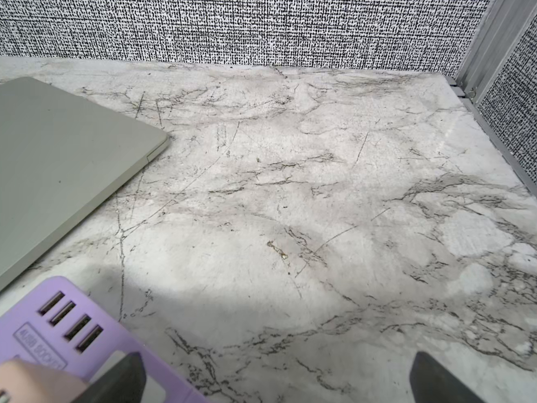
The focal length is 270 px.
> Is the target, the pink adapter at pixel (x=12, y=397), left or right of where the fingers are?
Left.
